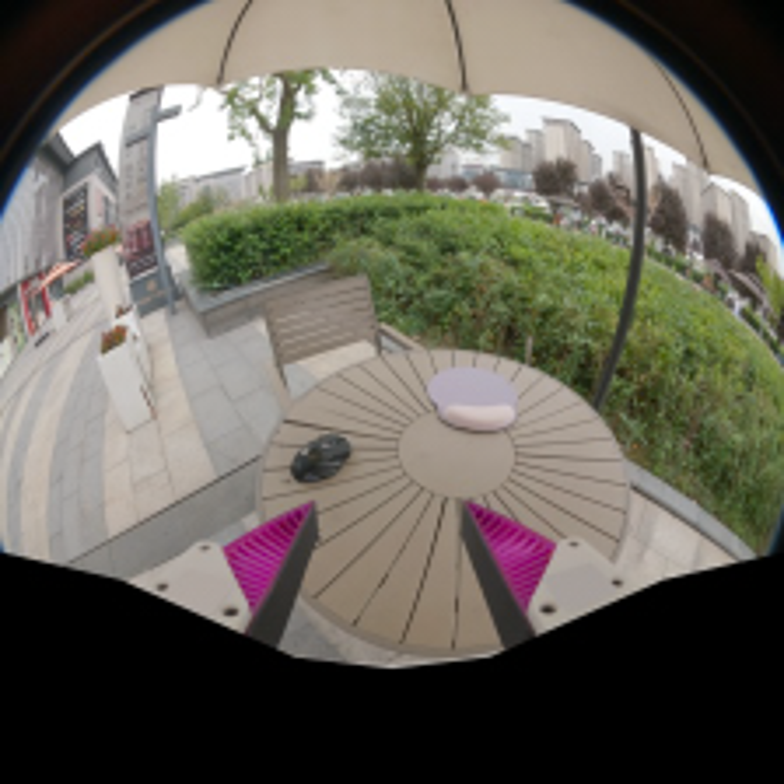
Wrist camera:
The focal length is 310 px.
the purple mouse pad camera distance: 78.4 cm
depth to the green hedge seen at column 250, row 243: 285.3 cm
